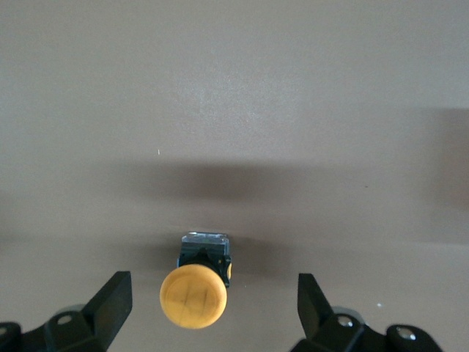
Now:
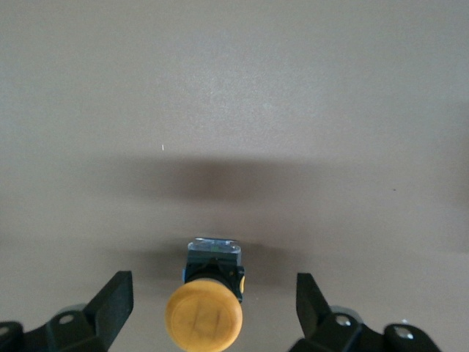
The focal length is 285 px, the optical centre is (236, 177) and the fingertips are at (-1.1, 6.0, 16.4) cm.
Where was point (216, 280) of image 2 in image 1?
[204, 265]
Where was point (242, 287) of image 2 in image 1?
[229, 273]
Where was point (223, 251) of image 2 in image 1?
[213, 243]
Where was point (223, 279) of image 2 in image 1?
[211, 265]
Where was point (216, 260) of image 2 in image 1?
[206, 250]
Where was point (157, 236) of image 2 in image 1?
[155, 231]
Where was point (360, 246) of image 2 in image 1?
[339, 238]
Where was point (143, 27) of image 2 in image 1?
[139, 46]
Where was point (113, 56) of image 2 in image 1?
[113, 71]
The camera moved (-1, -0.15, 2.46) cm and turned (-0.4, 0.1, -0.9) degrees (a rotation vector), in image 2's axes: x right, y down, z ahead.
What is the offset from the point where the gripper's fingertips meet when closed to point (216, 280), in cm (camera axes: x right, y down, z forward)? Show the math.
Match in image 1: (204, 265)
Lens distortion: small
Without the rotation = (204, 265) rotated by (0.4, -0.1, 0.9) degrees = (202, 262)
Disparity in y = 262 - 280 = -18 px
Pixels from centre = 262 - 177 = 85 px
Depth = (focal length × move down - pixels from centre × move ahead) / disparity = (285 × (-0.15) - 85 × 2.46) / (-18) = (-42.75 - 209.1) / (-18) = -251.85 / (-18) = 14.0 cm
Right of the camera = (x - centre x) × depth / focal length = (216 - 236) × 14.0 / 285 = -1.0 cm
Down from the camera = (y - centre y) × depth / focal length = (280 - 177) × 14.0 / 285 = 5.1 cm
Offset = (right, down, depth) - fingertips = (-1.0, 5.1, 14.0) - (-1.1, 6.0, 16.4) = (0.1, -0.9, -2.4) cm
Between the fingers? maybe
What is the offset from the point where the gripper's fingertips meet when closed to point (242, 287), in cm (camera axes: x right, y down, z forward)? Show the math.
Match in image 1: (229, 273)
Lens distortion: small
Without the rotation = (229, 273) rotated by (0.4, -0.1, 0.9) degrees = (227, 271)
Disparity in y = 271 - 287 = -16 px
Pixels from centre = 271 - 177 = 94 px
Depth = (focal length × move down - pixels from centre × move ahead) / disparity = (285 × (-0.15) - 94 × 2.46) / (-16) = (-42.75 - 231.24) / (-16) = -273.99 / (-16) = 17.1 cm
Right of the camera = (x - centre x) × depth / focal length = (242 - 236) × 17.1 / 285 = 0.4 cm
Down from the camera = (y - centre y) × depth / focal length = (287 - 177) × 17.1 / 285 = 6.6 cm
Offset = (right, down, depth) - fingertips = (0.4, 6.6, 17.1) - (-1.1, 6.0, 16.4) = (1.5, 0.6, 0.7) cm
Between the fingers? maybe
